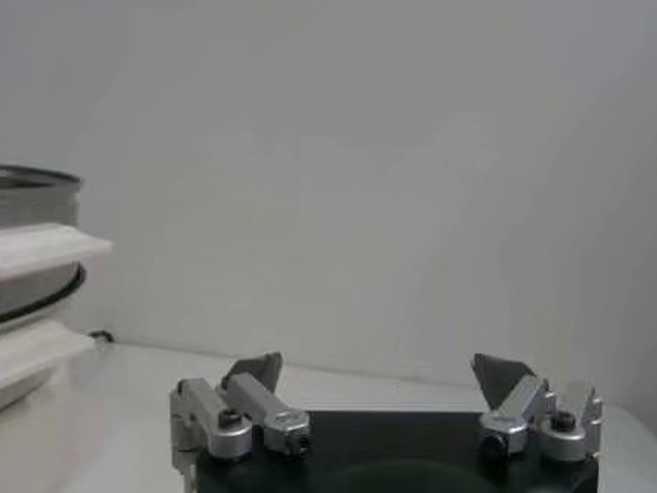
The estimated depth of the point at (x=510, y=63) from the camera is 52.7 cm.
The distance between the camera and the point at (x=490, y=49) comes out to 52.7 cm.
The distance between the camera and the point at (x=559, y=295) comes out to 56.6 cm.
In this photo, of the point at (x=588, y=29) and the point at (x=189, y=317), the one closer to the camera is the point at (x=588, y=29).
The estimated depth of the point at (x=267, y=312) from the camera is 61.4 cm.
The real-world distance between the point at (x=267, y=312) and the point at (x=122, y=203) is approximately 21.8 cm.
